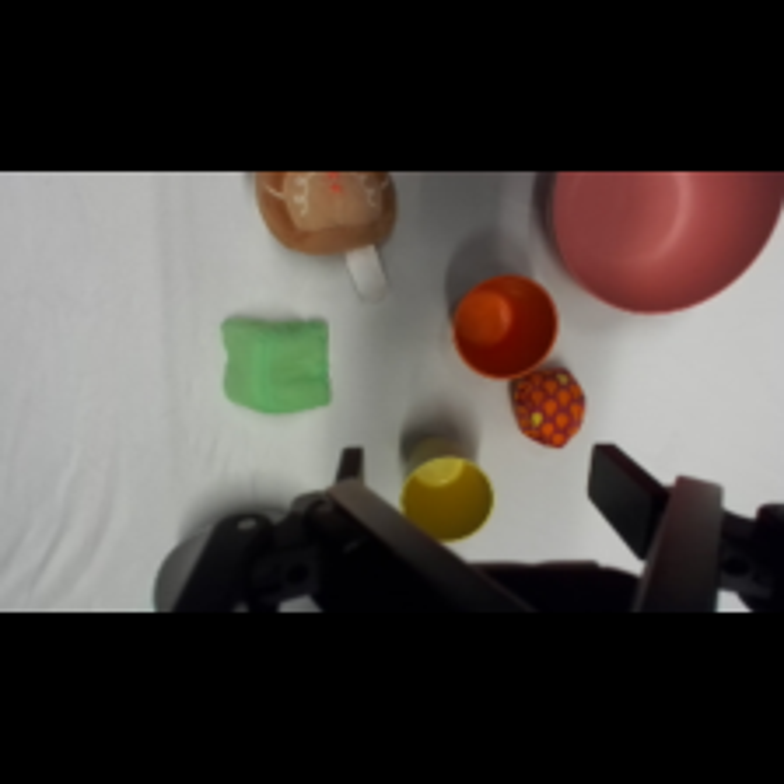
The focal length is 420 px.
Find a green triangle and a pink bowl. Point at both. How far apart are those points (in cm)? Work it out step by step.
Green triangle: at (278, 362), depth ≈ 36.4 cm
Pink bowl: at (656, 236), depth ≈ 37.5 cm
Difference across the image ≈ 35.1 cm
Depth difference = 37.5 − 36.4 = 1.1 cm
Straight-line distance = √(difference across the image² + depth difference²) = √(35.1² + 1.1²) = 35.1 cm
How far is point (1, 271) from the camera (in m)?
0.378
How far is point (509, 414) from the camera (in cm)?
41.9
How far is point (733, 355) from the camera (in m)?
0.407
